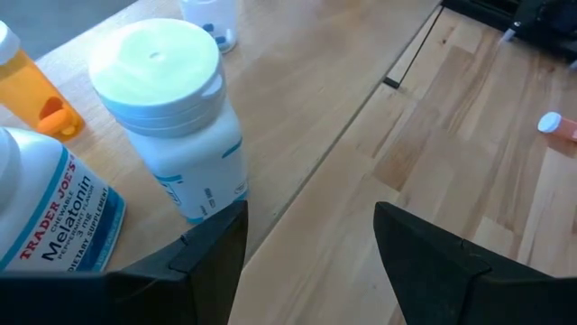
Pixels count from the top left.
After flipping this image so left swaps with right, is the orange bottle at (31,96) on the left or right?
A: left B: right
B

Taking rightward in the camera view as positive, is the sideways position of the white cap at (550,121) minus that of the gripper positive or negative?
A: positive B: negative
A

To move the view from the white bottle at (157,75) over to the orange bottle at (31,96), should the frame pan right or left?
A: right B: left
B

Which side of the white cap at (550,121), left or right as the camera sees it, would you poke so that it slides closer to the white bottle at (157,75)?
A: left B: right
B

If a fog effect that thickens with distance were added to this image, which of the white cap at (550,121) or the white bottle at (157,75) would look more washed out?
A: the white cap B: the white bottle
A

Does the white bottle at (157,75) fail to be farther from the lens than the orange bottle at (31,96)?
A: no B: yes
B

